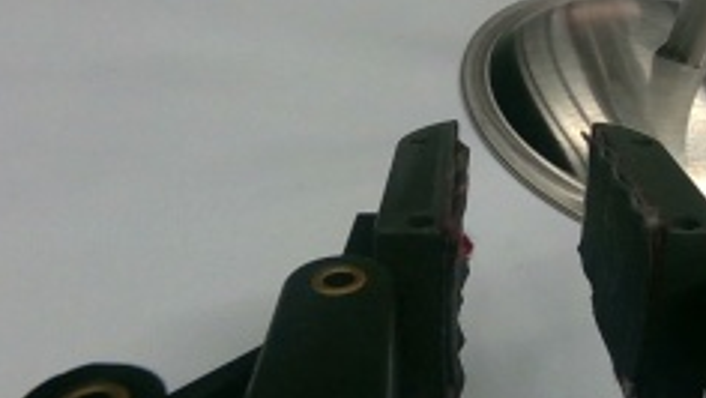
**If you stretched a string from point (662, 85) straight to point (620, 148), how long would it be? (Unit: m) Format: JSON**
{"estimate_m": 0.14}

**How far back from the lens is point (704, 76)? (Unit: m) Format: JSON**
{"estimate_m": 0.19}

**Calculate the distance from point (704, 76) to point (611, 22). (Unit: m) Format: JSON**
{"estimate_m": 0.05}

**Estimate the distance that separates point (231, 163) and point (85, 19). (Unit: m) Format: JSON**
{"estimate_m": 0.09}

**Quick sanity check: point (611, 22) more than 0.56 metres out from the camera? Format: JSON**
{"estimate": false}

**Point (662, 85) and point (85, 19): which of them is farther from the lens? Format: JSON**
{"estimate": "point (85, 19)"}

